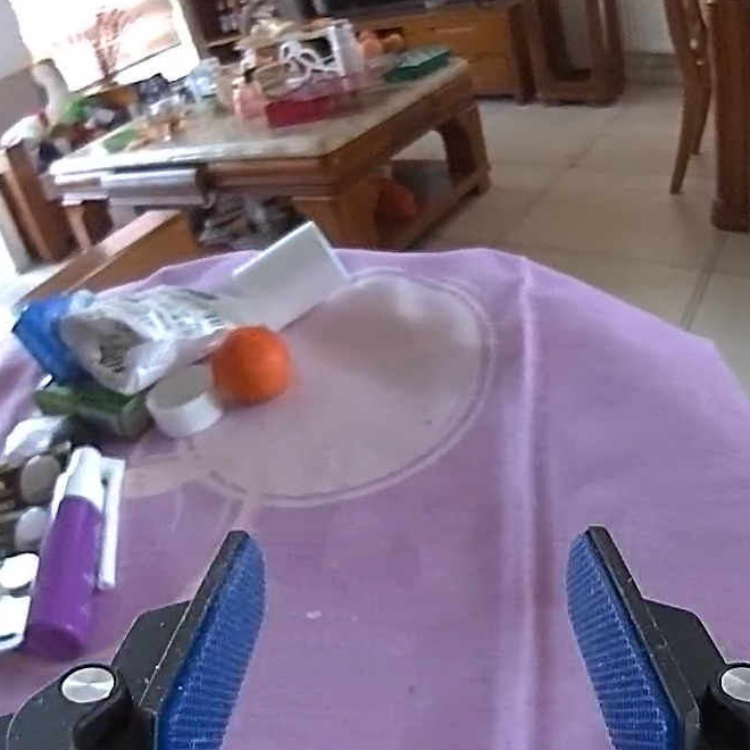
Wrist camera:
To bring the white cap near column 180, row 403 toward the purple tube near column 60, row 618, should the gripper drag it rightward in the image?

no

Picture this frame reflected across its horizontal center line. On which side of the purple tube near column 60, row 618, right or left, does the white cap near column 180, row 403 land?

right

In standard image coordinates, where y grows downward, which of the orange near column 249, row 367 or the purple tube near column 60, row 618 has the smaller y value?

the orange

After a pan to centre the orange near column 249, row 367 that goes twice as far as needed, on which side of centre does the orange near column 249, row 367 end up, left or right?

right

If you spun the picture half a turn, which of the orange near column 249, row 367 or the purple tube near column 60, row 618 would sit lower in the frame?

the orange

